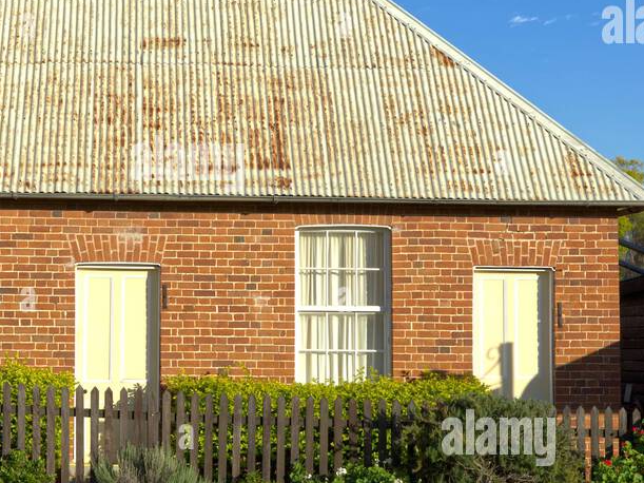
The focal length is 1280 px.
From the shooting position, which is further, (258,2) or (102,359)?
(258,2)

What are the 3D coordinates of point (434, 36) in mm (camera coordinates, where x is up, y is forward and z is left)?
(2903, 18270, -1586)

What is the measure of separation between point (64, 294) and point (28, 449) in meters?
2.66

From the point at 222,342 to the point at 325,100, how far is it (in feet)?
11.9

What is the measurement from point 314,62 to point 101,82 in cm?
296

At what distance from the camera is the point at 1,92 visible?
1635 cm

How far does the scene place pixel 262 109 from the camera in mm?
16711

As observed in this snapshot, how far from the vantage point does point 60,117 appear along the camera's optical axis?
16113 mm

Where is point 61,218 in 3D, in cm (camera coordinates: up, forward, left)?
(28, 1541, 318)

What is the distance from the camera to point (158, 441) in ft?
43.1

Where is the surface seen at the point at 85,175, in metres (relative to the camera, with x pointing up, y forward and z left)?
(0.81, 15.43, 2.88)

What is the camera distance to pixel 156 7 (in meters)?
18.0

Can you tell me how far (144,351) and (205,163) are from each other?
2444 millimetres

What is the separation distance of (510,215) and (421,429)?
4.42 m

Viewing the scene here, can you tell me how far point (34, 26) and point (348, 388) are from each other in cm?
678

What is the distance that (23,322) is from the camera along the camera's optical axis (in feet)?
50.2

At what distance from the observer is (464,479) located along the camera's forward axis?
12331 millimetres

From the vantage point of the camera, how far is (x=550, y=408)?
507 inches

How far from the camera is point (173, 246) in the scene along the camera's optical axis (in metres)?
15.6
